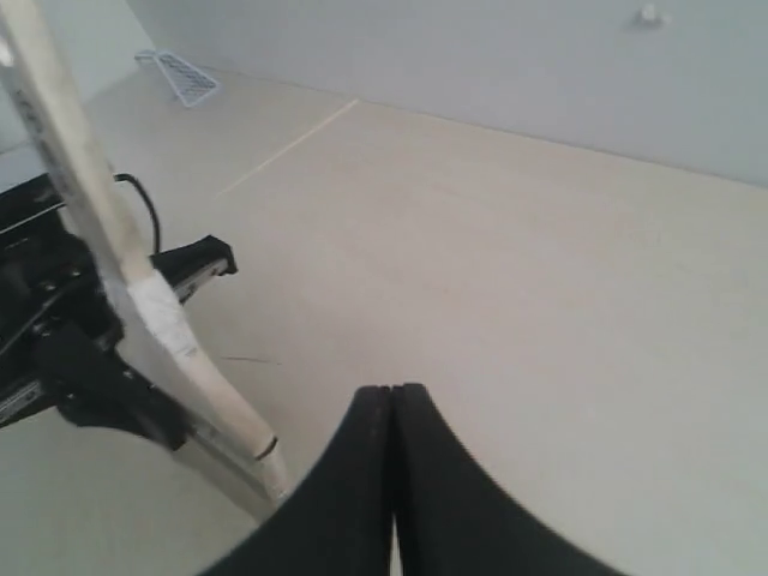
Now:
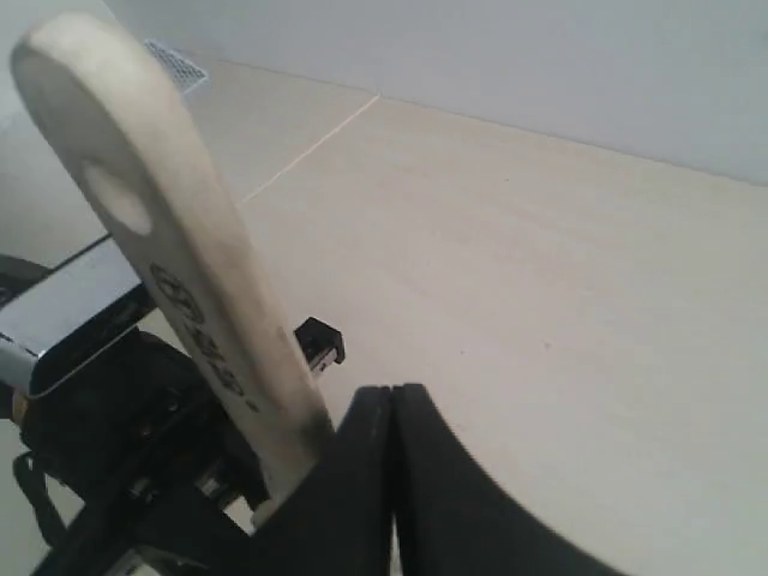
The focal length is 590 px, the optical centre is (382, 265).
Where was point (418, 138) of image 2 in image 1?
[383, 133]
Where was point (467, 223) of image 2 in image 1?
[408, 201]
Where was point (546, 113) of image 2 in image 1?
[486, 107]
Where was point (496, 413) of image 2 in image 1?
[397, 348]
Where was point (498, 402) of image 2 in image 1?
[401, 340]
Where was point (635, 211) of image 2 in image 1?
[545, 188]
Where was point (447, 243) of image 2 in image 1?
[388, 217]
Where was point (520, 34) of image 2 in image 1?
[457, 34]
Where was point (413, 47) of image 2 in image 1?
[380, 51]
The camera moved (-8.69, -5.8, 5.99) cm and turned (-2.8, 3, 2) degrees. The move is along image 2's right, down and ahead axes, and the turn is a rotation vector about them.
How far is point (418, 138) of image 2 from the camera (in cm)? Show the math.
In image 1: (383, 133)
Lens distortion: small
With the camera's turn undone = (383, 133) rotated by (2.8, -3, -2) degrees = (347, 103)
Shift in x = 347 - 418 = -71 px
Pixels from centre = 347 - 382 = -35 px
Depth = (focal length × move right - pixels from centre × move ahead) / shift = (590 × (-8.69) - (-35) × 5.99) / (-71) = (-5127.1 - (-209.65)) / (-71) = -4917.45 / (-71) = 69.3 cm
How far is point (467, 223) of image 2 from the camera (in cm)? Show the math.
In image 1: (408, 201)
Lens distortion: small
With the camera's turn undone = (408, 201) rotated by (2.8, -3, -2) degrees = (374, 171)
Shift in x = 374 - 467 = -93 px
Pixels from centre = 374 - 382 = -8 px
Depth = (focal length × move right - pixels from centre × move ahead) / shift = (590 × (-8.69) - (-8) × 5.99) / (-93) = (-5127.1 - (-47.92)) / (-93) = -5079.18 / (-93) = 54.6 cm
